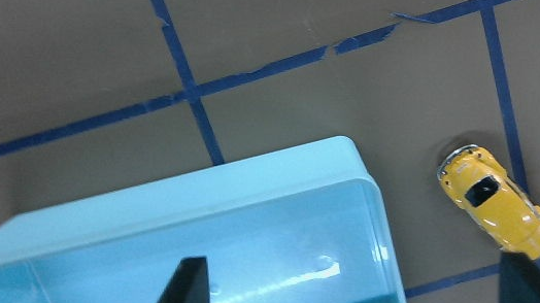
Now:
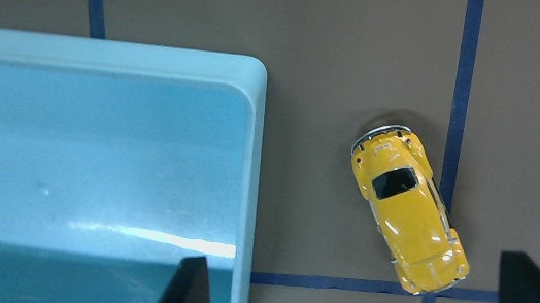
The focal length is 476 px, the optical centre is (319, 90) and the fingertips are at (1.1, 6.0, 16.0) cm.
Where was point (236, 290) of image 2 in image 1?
out of view
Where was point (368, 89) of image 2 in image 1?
[433, 126]
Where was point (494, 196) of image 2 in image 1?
out of view
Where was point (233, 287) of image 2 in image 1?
out of view
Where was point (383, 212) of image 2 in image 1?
[480, 214]
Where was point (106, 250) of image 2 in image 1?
out of view
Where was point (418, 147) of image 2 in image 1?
[488, 157]
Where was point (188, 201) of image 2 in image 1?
[326, 258]
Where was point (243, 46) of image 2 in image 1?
[328, 130]
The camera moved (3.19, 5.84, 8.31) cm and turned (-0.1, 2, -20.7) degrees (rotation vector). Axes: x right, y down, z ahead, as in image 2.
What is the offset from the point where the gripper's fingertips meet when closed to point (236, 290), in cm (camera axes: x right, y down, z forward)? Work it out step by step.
Same point in image 1: out of view, so can't triangulate
Depth ≈ 23.6 cm
Right of the camera = (x - centre x) × depth / focal length = (236 - 319) × 23.6 / 476 = -4.1 cm
Down from the camera = (y - centre y) × depth / focal length = (290 - 90) × 23.6 / 476 = 9.9 cm
Offset = (right, down, depth) - fingertips = (-4.1, 9.9, 23.6) - (1.1, 6.0, 16.0) = (-5.2, 3.9, 7.6) cm
Between the fingers? no
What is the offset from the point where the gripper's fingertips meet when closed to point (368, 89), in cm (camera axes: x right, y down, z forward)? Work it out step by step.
Same point in image 1: (433, 126)
Lens distortion: small
Without the rotation = (433, 126) rotated by (0.1, -2, 20.7) degrees = (396, 160)
Disparity in y = 160 - 89 = 71 px
Pixels from centre = 160 - 90 = 70 px
Depth = (focal length × move down - pixels from centre × move ahead) / disparity = (476 × 5.84 - 70 × 8.31) / 71 = (2779.84 - 581.7) / 71 = 2198.14 / 71 = 31.0 cm
Right of the camera = (x - centre x) × depth / focal length = (368 - 319) × 31.0 / 476 = 3.2 cm
Down from the camera = (y - centre y) × depth / focal length = (89 - 90) × 31.0 / 476 = -0.1 cm
Offset = (right, down, depth) - fingertips = (3.2, -0.1, 31.0) - (1.1, 6.0, 16.0) = (2.1, -6.1, 15.0) cm
Between the fingers? no
